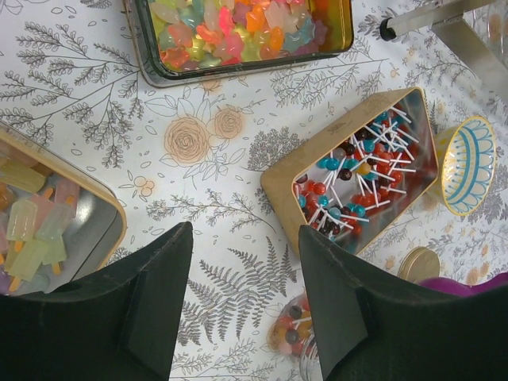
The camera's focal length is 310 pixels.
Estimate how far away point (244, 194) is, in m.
0.297
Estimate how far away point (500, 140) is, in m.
0.512
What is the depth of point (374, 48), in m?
0.346
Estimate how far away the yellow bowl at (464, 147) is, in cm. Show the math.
Real size ≈ 11.8 cm
Edges: (457, 214), (468, 118)
Size in pixels = √((468 - 457)² + (214 - 118)²) = 97 px
Distance = focal length · real size / size in pixels = 310 · 11.8 / 97 = 37.7 cm
